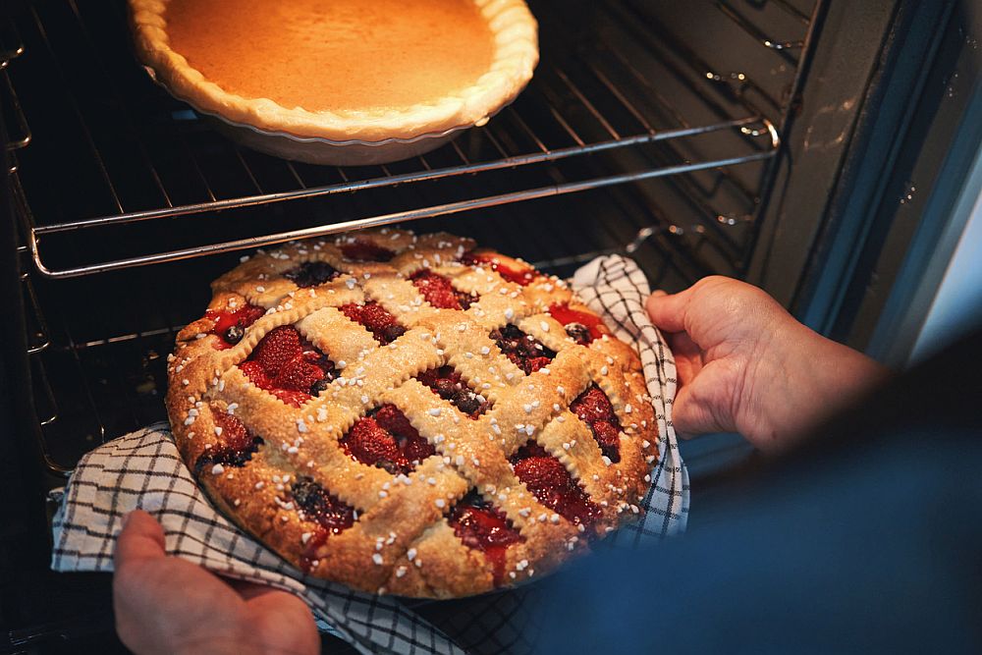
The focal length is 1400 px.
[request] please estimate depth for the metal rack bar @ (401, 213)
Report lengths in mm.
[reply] 848
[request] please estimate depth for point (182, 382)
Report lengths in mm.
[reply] 778
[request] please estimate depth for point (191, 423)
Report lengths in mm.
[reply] 759
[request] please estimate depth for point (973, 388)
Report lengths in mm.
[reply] 575
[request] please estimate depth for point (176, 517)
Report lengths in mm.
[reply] 729
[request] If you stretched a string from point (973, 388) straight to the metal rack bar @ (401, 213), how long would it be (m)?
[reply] 0.384
